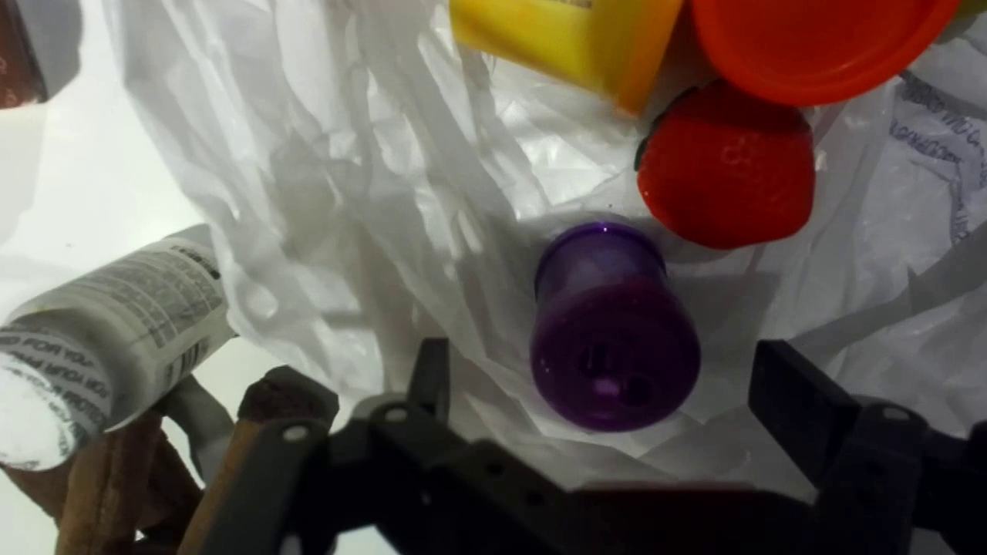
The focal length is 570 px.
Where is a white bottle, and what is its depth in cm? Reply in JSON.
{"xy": [146, 324], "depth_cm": 17.3}
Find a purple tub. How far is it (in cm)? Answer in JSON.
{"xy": [615, 354], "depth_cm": 15.1}
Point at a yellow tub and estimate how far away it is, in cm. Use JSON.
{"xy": [566, 39], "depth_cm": 13.6}
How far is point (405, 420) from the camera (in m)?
0.113
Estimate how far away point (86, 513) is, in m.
0.200
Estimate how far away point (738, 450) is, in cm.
21.7
